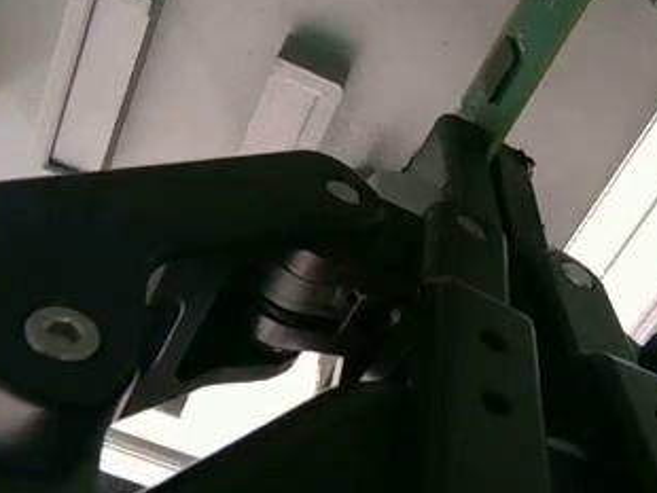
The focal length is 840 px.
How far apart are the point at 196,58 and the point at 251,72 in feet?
0.045

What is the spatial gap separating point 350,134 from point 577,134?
58 millimetres

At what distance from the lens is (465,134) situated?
0.153 metres

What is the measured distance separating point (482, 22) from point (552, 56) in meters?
0.048

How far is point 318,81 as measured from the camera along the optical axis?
0.645 feet

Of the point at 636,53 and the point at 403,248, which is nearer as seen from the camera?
the point at 403,248

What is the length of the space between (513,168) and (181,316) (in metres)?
0.075

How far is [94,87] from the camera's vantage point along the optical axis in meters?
0.208

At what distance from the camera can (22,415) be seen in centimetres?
7.1

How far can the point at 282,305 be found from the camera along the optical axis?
112 millimetres

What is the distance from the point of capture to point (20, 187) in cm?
9.1

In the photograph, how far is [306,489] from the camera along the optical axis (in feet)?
0.246

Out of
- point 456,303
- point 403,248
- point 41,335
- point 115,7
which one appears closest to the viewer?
point 41,335

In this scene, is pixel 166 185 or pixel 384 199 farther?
pixel 384 199

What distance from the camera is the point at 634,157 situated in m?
0.217

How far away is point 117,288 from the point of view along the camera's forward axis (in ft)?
0.277

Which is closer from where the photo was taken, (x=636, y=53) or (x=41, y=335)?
(x=41, y=335)

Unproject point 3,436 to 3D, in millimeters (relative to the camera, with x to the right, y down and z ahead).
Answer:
(-26, 16, 72)

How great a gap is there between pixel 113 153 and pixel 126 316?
0.153 metres

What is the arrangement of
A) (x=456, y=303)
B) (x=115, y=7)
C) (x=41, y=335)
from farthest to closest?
(x=115, y=7) > (x=456, y=303) > (x=41, y=335)

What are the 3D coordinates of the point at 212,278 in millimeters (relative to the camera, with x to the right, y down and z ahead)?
(-13, 4, 101)

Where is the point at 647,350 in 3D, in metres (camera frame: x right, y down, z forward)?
(0.047, 0.015, 0.119)

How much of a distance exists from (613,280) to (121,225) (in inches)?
7.14
